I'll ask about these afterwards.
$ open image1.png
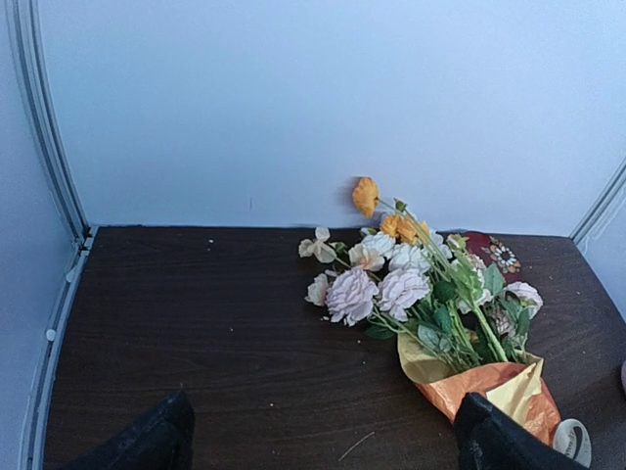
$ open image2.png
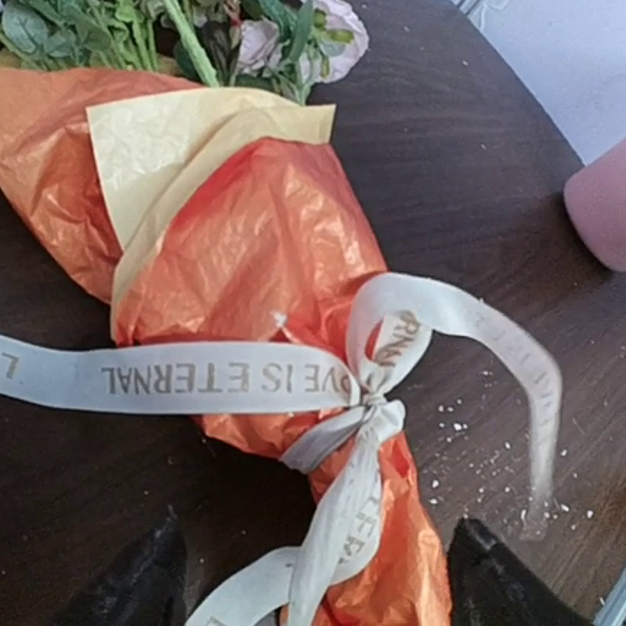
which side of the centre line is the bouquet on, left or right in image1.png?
right
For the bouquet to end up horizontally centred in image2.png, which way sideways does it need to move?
right
